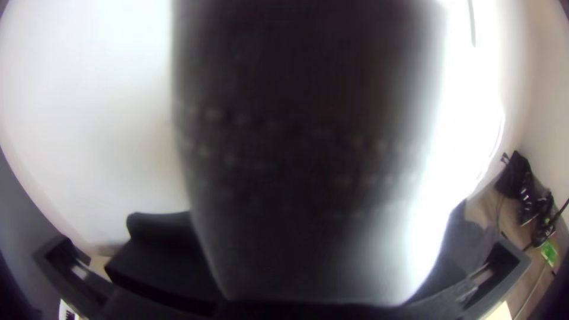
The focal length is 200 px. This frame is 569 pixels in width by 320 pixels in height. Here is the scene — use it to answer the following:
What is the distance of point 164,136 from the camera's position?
352 millimetres

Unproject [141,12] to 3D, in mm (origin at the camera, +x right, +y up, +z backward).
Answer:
(-233, 202, -223)

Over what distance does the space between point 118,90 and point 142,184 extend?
0.802ft

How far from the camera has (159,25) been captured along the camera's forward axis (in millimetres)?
241

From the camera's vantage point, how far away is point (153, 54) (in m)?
0.267

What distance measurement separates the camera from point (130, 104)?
302mm

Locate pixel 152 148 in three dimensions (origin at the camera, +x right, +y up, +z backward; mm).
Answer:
(-278, -26, -361)

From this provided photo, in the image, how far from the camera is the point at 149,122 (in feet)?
1.083

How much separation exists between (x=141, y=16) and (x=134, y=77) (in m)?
0.111

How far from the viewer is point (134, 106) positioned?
1.008 ft

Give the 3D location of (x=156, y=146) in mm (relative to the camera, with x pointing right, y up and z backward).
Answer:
(-266, -22, -360)

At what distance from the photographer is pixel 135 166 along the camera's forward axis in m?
0.377

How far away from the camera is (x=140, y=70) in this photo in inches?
10.84

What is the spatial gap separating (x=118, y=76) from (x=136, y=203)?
366 millimetres

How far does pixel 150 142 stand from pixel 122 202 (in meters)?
0.288

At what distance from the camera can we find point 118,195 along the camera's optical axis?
0.419 metres
